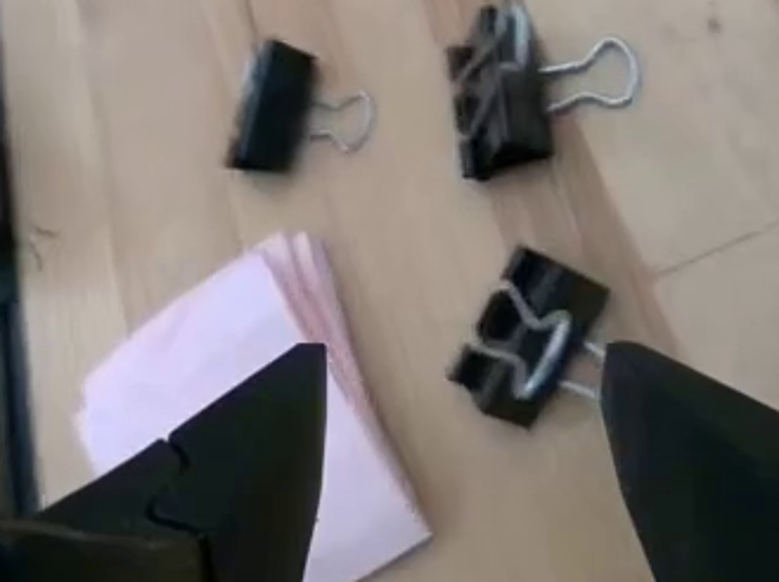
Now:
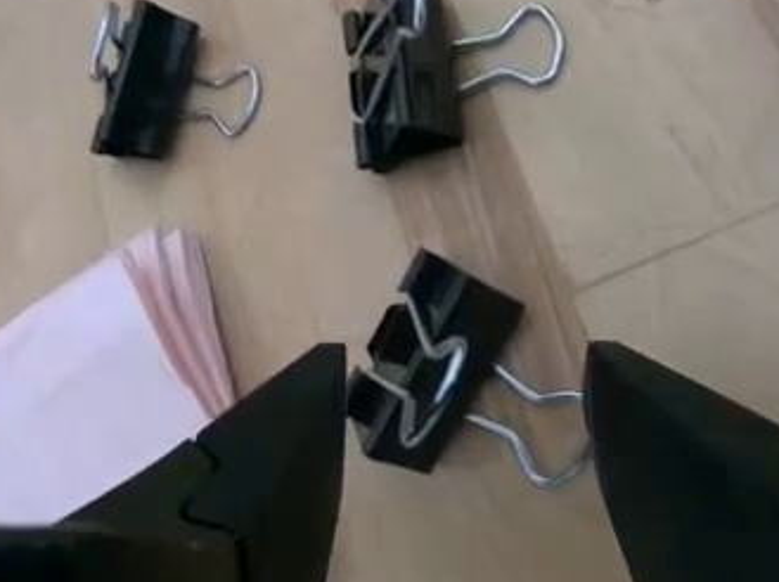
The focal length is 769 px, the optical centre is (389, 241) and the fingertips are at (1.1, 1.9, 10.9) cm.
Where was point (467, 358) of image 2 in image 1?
[570, 329]
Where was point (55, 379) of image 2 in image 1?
[206, 359]
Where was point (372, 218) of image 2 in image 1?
[476, 219]
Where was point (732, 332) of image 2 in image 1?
out of view
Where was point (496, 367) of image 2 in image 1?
[585, 342]
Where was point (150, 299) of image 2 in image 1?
[286, 290]
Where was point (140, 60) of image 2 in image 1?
[270, 90]
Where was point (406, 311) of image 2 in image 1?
[509, 295]
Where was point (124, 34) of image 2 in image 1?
[258, 70]
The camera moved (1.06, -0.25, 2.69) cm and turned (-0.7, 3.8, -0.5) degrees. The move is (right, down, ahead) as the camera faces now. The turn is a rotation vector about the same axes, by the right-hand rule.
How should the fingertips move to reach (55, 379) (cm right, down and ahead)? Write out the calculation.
Same point in image 1: (206, 359)
Lens distortion: small
Corrected for the turn = (206, 359) rotated by (0.7, -3.8, 0.5) degrees = (151, 350)
Disparity in x = 151 − 55 = 96 px
Pixels from centre = 151 − 389 = -238 px
Depth = (focal length × move right − pixels from centre × move ahead) / disparity = (769 × 1.06 − (-238) × 2.69) / 96 = (815.14 − (-640.22)) / 96 = 1455.36 / 96 = 15.2 cm
Right of the camera = (x − centre x) × depth / focal length = (55 − 389) × 15.2 / 769 = -6.6 cm
Down from the camera = (y − centre y) × depth / focal length = (379 − 241) × 15.2 / 769 = 2.7 cm
From the fingertips = (right, down, depth) − fingertips = (-6.6, 2.7, 15.2) − (1.1, 1.9, 10.9) = (-7.7, 0.8, 4.3) cm
If I closed now, would that point be between the fingertips? no
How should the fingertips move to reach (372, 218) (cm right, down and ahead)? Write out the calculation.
Same point in image 1: (476, 219)
Lens distortion: small
Corrected for the turn = (476, 219) rotated by (0.7, -3.8, 0.5) degrees = (425, 210)
Disparity in x = 425 − 372 = 53 px
Pixels from centre = 425 − 389 = 36 px
Depth = (focal length × move right − pixels from centre × move ahead) / disparity = (769 × 1.06 − 36 × 2.69) / 53 = (815.14 − 96.84) / 53 = 718.3 / 53 = 13.6 cm
Right of the camera = (x − centre x) × depth / focal length = (372 − 389) × 13.6 / 769 = -0.3 cm
Down from the camera = (y − centre y) × depth / focal length = (218 − 241) × 13.6 / 769 = -0.4 cm
From the fingertips = (right, down, depth) − fingertips = (-0.3, -0.4, 13.6) − (1.1, 1.9, 10.9) = (-1.4, -2.3, 2.7) cm
If I closed now, would that point be between the fingertips? no
